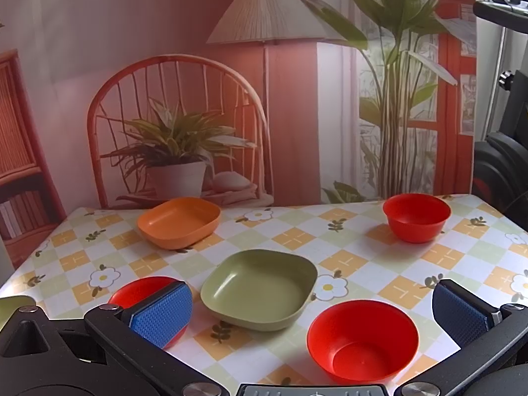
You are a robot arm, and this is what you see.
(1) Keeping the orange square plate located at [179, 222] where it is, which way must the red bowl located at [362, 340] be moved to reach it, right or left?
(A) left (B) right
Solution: A
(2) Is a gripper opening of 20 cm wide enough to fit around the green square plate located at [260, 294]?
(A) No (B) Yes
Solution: B
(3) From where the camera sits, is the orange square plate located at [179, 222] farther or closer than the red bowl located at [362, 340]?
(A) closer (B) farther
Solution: B
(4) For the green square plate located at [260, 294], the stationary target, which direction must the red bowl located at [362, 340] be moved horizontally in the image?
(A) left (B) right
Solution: A
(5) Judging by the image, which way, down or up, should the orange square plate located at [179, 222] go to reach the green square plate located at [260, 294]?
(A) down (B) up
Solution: A
